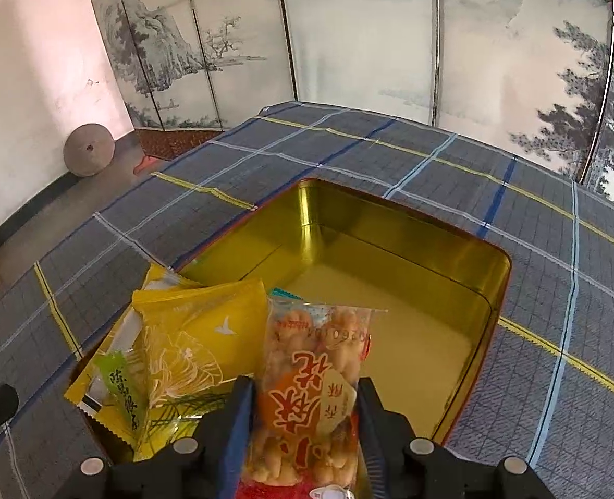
Find the depth of the green-and-yellow sachet at 121,393. Roughly is fine.
Answer:
About 124 mm from the camera.
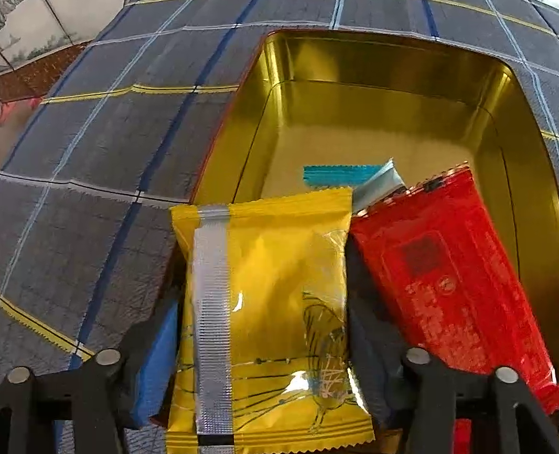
Find the depth of the red pack at 448,274. Roughly is fine.
Answer:
About 105 mm from the camera.
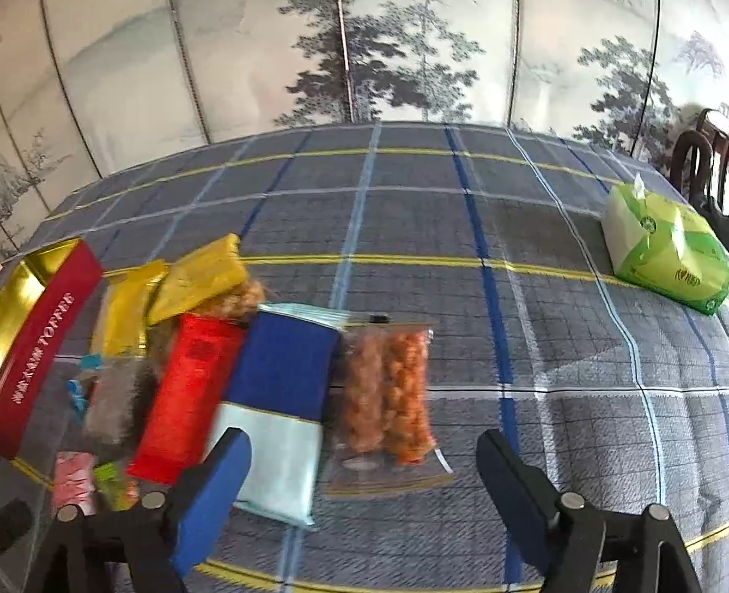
Find the depth of pixel 447,497. Roughly is fine.
Answer:
About 134 mm from the camera.
